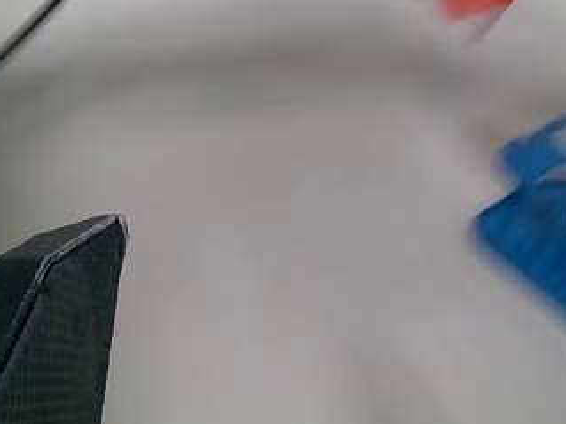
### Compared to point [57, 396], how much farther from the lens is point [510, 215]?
21.8cm

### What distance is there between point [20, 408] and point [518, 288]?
26.8cm

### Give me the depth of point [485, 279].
30.3cm

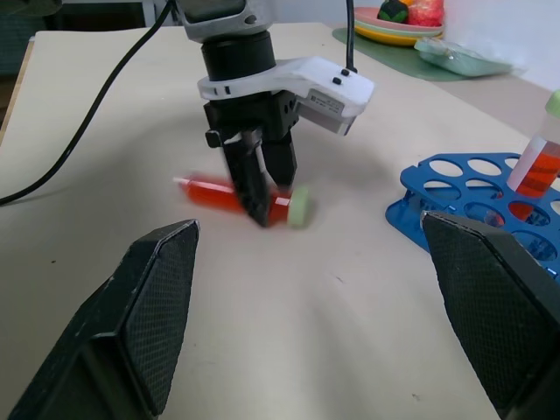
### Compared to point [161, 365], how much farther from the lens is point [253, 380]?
12.3cm

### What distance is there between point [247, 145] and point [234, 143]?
0.9cm

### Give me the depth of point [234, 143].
24.1cm

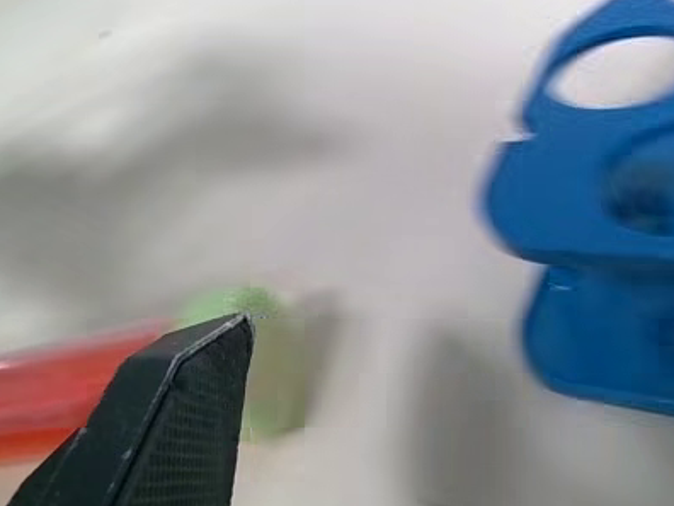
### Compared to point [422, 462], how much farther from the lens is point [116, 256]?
10.0cm

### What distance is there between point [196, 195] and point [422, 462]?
14.1cm

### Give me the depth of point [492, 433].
13.2cm

